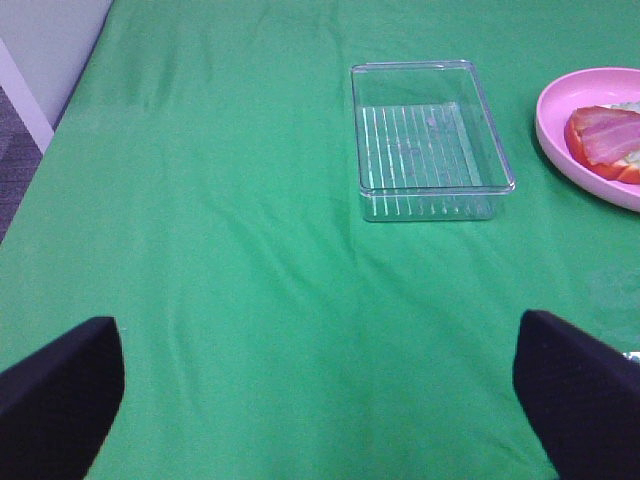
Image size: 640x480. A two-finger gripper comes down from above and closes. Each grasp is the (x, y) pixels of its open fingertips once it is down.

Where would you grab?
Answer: [[454, 136], [500, 121]]

